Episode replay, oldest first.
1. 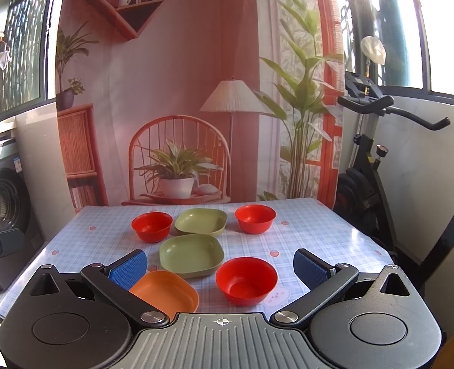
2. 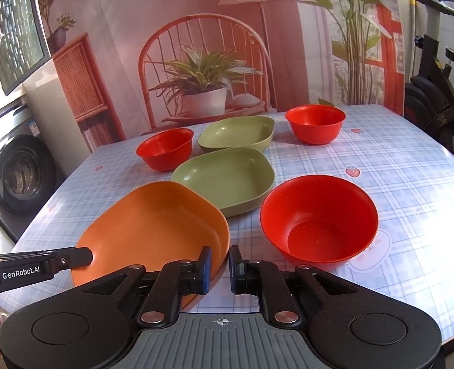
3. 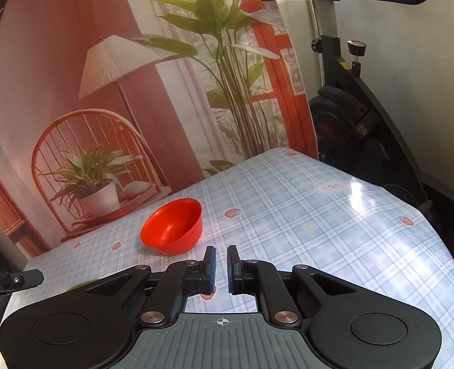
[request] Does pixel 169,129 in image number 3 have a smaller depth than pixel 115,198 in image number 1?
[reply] yes
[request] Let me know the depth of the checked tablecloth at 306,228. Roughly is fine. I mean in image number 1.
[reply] 643 millimeters
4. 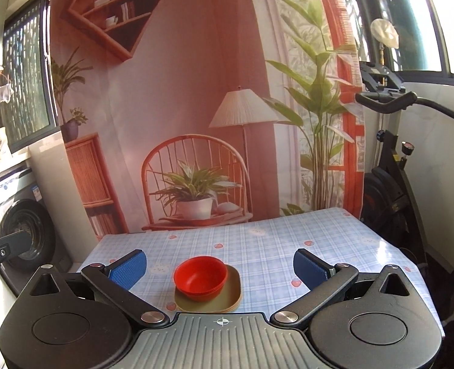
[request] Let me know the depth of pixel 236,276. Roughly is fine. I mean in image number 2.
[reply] 92 millimeters
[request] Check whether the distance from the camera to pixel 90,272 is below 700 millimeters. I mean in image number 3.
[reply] yes
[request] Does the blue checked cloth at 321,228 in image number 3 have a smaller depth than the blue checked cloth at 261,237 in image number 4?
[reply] yes
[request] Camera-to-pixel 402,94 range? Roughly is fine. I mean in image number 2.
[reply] 578 millimeters
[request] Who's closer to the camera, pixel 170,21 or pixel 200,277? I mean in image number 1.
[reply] pixel 200,277
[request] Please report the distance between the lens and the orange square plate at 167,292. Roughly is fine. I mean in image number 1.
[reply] 404 millimeters
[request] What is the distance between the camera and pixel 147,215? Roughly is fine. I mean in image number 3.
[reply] 518 millimeters
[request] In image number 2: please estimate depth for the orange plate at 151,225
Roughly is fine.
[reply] 196 millimeters
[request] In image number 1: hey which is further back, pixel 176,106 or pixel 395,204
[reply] pixel 395,204
